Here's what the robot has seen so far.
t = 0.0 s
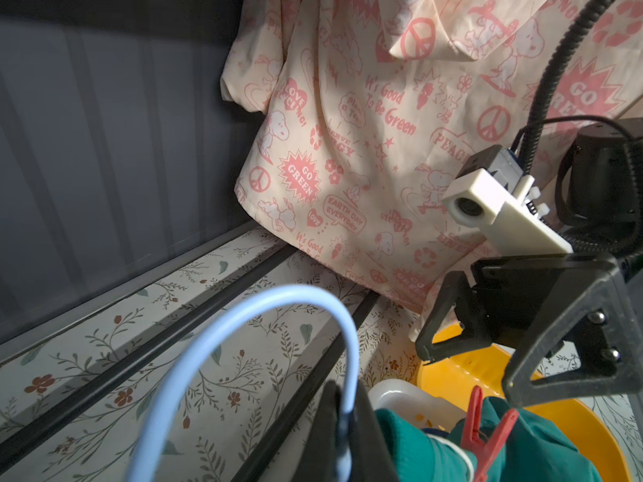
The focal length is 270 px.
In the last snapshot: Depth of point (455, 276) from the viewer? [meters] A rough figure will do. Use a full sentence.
Point (455, 276) sits 0.23 m from the camera.

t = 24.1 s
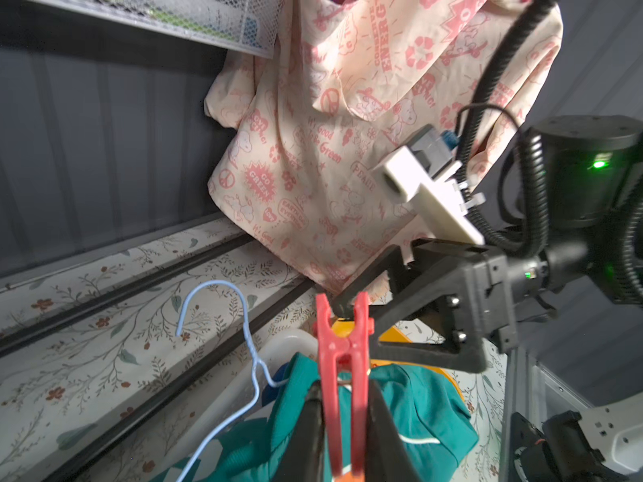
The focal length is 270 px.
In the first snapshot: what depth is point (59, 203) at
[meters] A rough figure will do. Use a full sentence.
The camera is separated from point (59, 203) by 0.30 m.

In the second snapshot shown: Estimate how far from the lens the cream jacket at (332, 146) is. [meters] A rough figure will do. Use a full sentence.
Along the camera's viewing axis, the cream jacket at (332, 146) is 0.43 m out.

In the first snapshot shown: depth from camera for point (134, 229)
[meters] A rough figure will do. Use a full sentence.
Point (134, 229) has a depth from the camera of 0.38 m.

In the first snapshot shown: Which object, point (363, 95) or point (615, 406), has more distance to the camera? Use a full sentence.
Of the pair point (363, 95) and point (615, 406), the one farther out is point (615, 406).

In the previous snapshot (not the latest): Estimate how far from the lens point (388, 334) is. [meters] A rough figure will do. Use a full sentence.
Seen from the camera, point (388, 334) lies at a depth of 0.42 m.

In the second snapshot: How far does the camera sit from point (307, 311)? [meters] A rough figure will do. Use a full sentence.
Looking through the camera, point (307, 311) is about 0.54 m away.

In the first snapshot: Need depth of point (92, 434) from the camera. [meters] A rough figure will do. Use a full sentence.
From where the picture was taken, point (92, 434) is about 0.27 m away.

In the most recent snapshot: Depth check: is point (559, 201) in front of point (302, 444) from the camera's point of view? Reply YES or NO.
NO.

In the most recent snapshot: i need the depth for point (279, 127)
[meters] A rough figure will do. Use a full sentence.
The range from the camera to point (279, 127) is 0.46 m.

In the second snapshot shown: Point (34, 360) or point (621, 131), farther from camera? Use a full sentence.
Between point (34, 360) and point (621, 131), the greater distance from the camera belongs to point (34, 360).

